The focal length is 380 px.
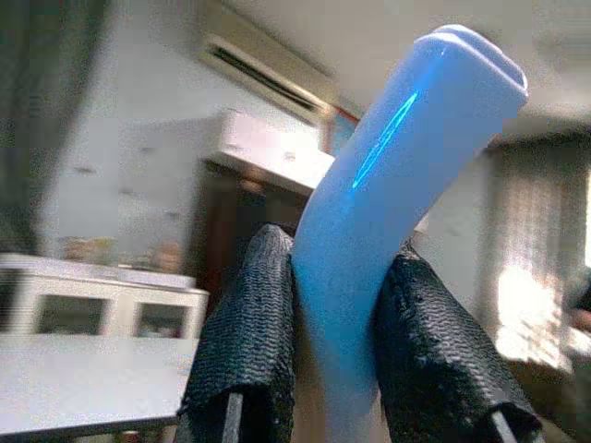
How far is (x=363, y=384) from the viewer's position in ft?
0.259

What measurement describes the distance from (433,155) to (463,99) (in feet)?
0.038

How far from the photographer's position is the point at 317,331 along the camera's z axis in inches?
3.04

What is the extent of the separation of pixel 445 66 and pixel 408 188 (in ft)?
0.077

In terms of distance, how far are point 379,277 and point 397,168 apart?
0.87 inches

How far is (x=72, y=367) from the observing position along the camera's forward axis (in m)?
0.857

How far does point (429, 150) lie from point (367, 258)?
2.5 centimetres

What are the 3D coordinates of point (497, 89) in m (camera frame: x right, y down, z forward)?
(0.039, -0.024, 0.071)

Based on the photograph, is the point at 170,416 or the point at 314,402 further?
the point at 170,416

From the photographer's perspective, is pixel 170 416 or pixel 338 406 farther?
pixel 170 416

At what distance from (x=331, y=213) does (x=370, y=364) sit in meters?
0.033

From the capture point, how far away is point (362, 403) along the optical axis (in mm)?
80

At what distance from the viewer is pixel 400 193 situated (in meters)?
0.074

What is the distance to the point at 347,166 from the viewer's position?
7.8 centimetres

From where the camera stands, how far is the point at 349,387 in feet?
0.259

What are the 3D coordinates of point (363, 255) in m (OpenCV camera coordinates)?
(0.014, 0.007, 0.074)

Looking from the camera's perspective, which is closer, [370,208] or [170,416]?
[370,208]

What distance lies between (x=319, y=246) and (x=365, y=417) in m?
0.039

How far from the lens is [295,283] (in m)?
0.081

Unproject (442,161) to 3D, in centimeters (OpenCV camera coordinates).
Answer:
(3.0, -1.1, 7.5)

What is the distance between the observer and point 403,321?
65mm
